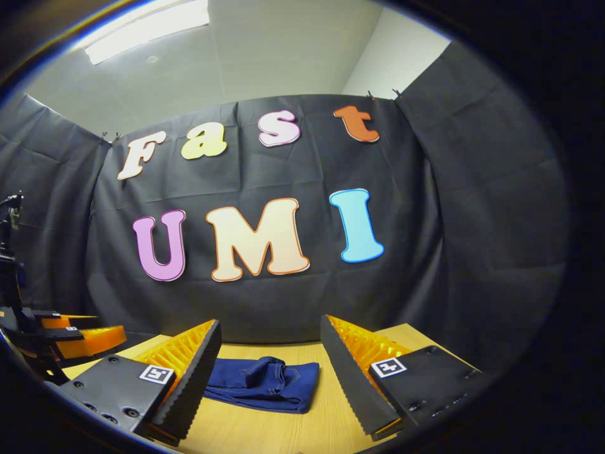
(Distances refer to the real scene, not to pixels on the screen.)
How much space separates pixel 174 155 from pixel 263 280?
2.560ft

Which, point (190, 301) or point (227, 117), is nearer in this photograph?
point (190, 301)

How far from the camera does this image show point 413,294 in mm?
690

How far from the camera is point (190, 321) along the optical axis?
632mm

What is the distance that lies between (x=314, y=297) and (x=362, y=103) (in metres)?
1.147

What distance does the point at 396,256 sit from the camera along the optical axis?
69.7cm

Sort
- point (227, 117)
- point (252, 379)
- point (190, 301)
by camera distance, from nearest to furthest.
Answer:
point (252, 379), point (190, 301), point (227, 117)

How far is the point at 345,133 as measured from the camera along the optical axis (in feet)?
2.777

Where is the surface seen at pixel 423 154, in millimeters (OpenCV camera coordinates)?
(628, -411, 825)

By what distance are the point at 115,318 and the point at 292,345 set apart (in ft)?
3.003

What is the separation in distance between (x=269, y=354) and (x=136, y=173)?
1.108 metres

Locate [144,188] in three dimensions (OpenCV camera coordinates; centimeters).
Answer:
(-72.7, -21.3, 71.0)

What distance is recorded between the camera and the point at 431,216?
74.4 centimetres

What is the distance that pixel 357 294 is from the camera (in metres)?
0.670

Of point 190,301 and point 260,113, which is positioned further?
point 260,113

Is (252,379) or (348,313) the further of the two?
(348,313)

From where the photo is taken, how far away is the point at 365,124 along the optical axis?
2.874ft

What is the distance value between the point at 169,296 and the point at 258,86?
1.963 meters

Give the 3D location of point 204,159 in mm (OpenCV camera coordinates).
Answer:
(-428, -349, 781)

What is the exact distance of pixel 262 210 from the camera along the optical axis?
28.99 inches

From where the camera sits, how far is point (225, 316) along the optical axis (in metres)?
0.645

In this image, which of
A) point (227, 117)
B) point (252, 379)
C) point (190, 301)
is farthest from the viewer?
point (227, 117)

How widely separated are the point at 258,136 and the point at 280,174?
26.5cm
